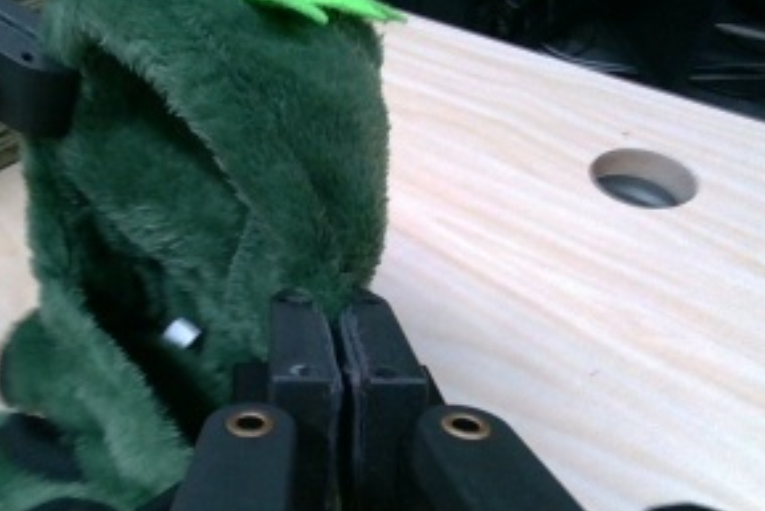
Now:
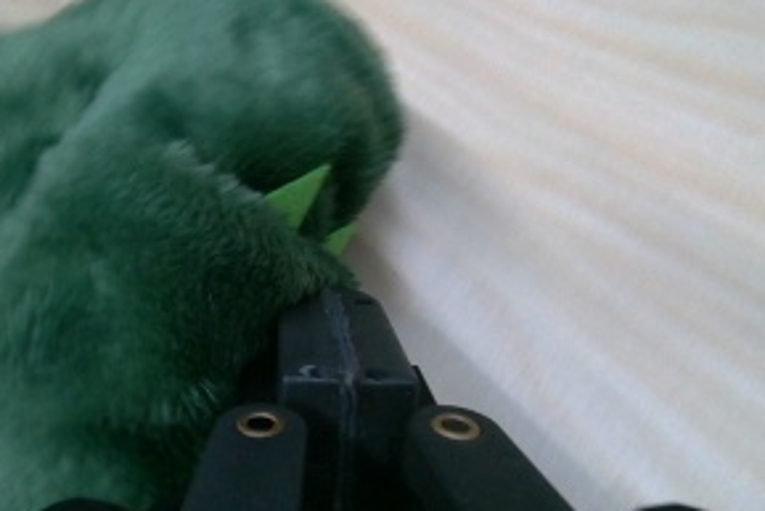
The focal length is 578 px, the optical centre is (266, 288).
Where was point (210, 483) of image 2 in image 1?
on the gripper
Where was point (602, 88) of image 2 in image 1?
hidden
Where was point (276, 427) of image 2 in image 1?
on the gripper
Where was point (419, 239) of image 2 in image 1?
hidden
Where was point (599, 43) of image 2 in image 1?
hidden
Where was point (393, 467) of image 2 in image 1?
on the gripper
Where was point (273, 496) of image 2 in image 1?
on the gripper
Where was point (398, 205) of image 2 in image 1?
hidden
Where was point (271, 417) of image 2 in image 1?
on the gripper
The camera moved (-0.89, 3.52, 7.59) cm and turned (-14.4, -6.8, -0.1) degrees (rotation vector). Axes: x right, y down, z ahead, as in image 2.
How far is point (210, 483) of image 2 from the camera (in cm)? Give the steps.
Same point in image 1: it moves with the camera, so can't triangulate
Depth ≈ 6.0 cm
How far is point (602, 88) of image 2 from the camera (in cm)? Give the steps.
Same point in image 1: hidden, so can't triangulate
Depth ≈ 15.2 cm
